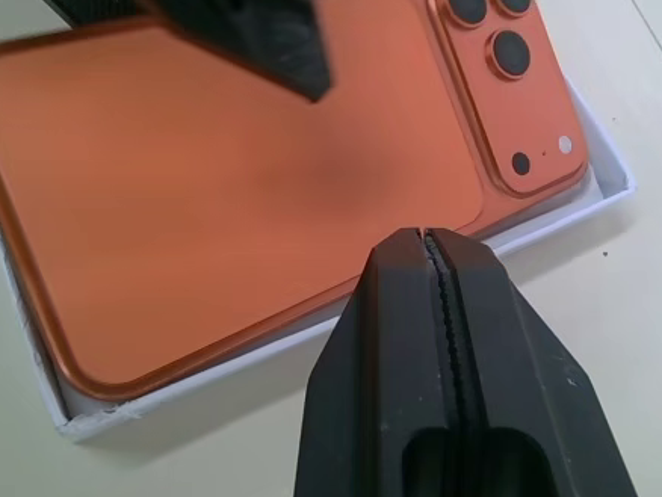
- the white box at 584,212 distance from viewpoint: 7.8 inches
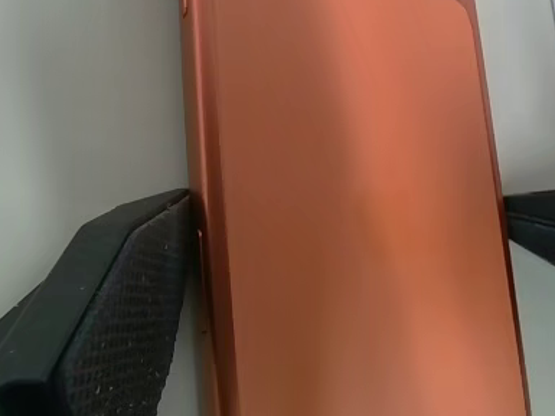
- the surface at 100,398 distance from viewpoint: 2.6 inches
